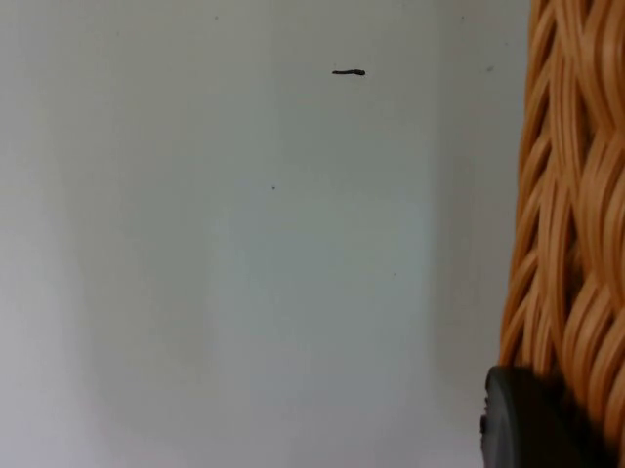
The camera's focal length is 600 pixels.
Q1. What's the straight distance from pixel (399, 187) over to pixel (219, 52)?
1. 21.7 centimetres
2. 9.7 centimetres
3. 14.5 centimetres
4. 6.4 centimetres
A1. 2. 9.7 centimetres

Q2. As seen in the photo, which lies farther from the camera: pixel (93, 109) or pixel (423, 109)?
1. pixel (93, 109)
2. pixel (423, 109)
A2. 2. pixel (423, 109)

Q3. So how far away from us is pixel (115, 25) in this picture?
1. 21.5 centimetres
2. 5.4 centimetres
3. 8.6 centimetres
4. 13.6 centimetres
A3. 1. 21.5 centimetres

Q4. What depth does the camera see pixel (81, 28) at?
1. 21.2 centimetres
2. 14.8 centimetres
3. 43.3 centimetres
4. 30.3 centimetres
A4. 1. 21.2 centimetres

